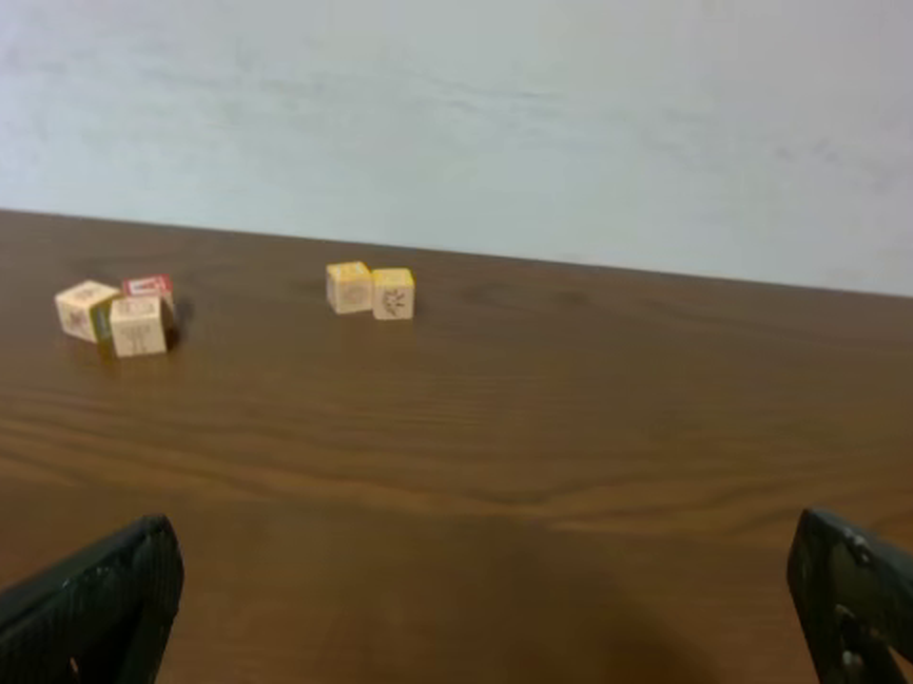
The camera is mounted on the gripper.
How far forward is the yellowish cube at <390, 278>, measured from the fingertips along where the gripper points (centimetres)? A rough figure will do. 38 centimetres along the approach axis.
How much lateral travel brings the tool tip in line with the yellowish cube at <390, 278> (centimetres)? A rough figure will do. That's 6 centimetres left.
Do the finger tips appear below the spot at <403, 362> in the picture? Yes.
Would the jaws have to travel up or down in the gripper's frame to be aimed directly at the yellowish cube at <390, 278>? It's down in the gripper's frame.
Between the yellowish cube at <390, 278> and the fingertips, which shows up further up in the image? The yellowish cube at <390, 278> is further up in the image.
